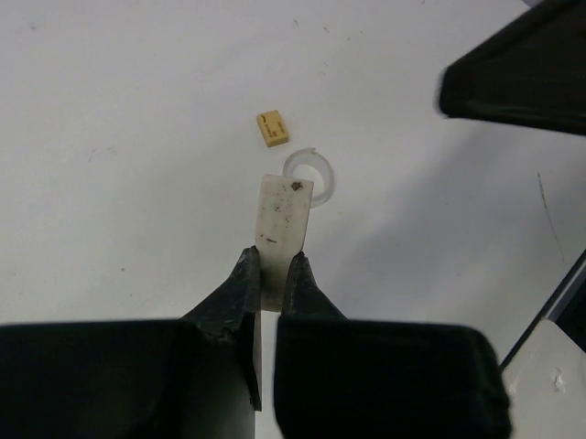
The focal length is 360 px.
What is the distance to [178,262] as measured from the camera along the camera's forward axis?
307 millimetres

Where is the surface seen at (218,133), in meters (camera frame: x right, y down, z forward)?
(-0.074, -0.088, 0.354)

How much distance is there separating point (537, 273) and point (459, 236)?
0.085 meters

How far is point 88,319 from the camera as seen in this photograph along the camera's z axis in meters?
0.282

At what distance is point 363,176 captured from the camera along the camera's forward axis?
36.0cm

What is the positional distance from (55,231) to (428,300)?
33.1 cm

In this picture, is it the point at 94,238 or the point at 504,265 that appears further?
the point at 504,265

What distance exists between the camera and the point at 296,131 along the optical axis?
367mm

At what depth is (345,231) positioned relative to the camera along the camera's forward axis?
33.8 cm

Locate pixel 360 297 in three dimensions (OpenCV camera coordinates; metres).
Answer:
(0.060, 0.066, 0.319)

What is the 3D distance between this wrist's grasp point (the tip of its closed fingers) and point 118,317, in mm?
200

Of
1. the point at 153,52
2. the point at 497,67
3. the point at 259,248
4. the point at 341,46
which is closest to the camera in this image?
the point at 497,67

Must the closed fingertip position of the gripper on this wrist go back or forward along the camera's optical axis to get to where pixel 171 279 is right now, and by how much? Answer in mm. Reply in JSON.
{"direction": "forward", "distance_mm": 152}

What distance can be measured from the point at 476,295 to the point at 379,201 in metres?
0.126

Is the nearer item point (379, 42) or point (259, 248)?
point (259, 248)

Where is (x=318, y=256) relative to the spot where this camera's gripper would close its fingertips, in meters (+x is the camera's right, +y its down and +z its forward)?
(0.029, 0.014, 0.176)

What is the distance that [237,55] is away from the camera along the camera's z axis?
39.0 cm

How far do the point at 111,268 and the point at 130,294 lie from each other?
0.093 ft

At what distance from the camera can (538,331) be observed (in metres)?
0.325

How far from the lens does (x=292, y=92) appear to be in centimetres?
38.3

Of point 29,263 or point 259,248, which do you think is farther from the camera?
point 29,263

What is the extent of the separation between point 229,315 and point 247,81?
1.131 ft

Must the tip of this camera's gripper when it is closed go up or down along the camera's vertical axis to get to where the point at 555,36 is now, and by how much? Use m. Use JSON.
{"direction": "up", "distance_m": 0.063}

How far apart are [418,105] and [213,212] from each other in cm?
25.6

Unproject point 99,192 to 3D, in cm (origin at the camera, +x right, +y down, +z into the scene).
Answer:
(-17.2, -2.7, 31.8)

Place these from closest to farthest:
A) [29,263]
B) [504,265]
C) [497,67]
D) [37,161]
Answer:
1. [497,67]
2. [29,263]
3. [37,161]
4. [504,265]

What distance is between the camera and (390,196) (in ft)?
1.172
